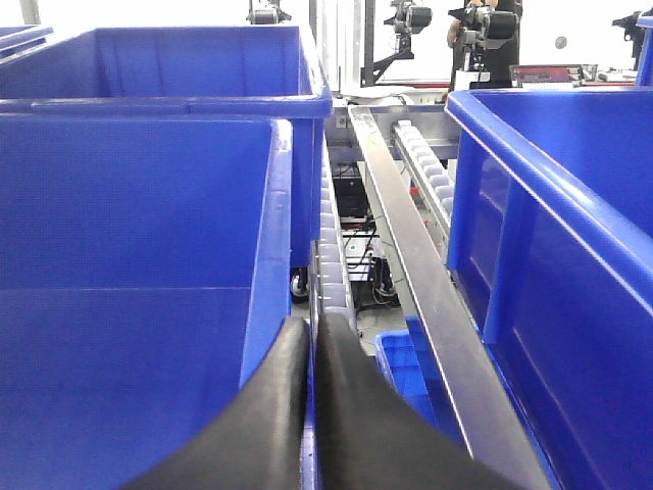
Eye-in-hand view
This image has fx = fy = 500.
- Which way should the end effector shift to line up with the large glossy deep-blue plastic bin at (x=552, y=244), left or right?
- Right
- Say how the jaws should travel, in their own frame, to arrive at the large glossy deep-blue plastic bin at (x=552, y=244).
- 146 mm to the right, 53 mm down, 176 mm forward
